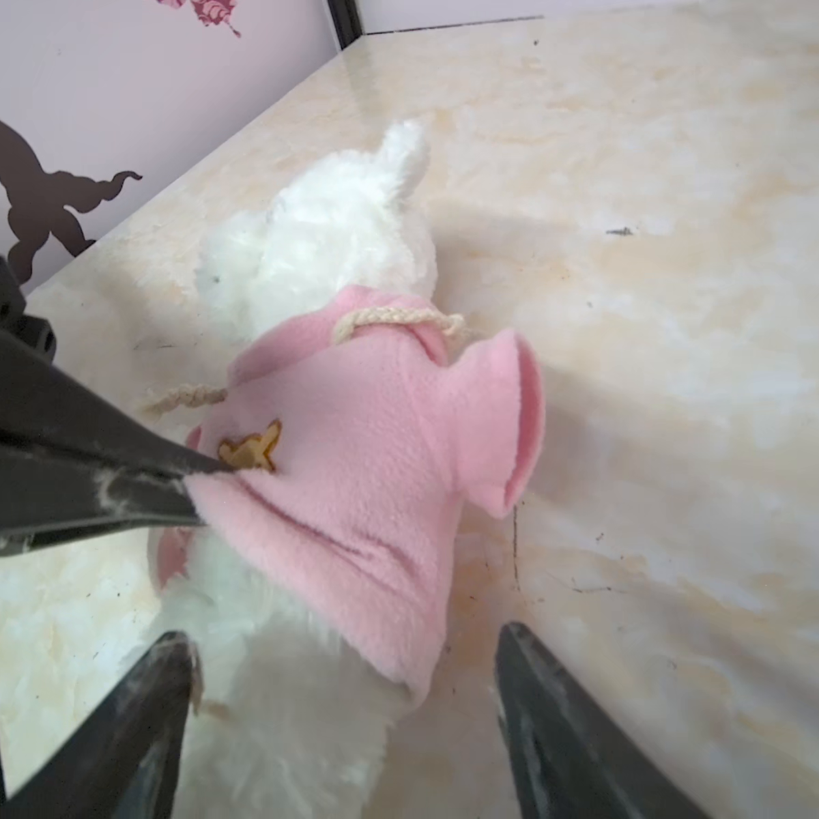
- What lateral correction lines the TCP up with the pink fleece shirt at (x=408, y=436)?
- 2.0 cm right, more or less.
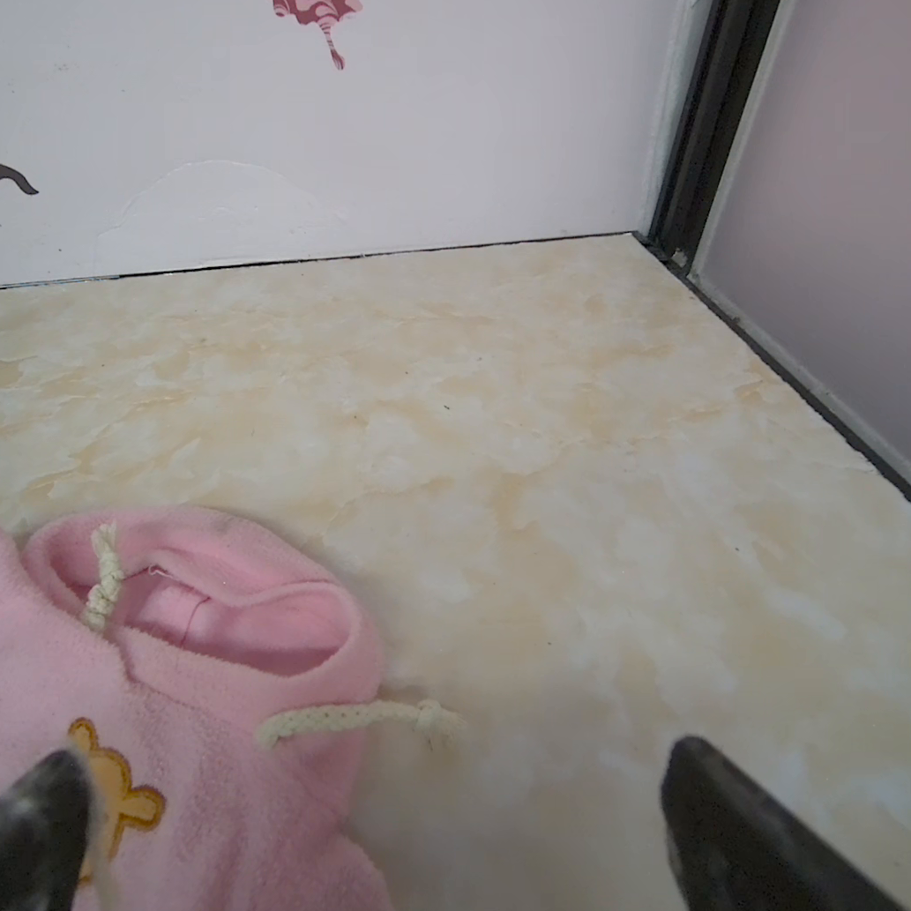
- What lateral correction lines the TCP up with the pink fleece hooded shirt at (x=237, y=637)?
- 4.7 cm left, more or less.
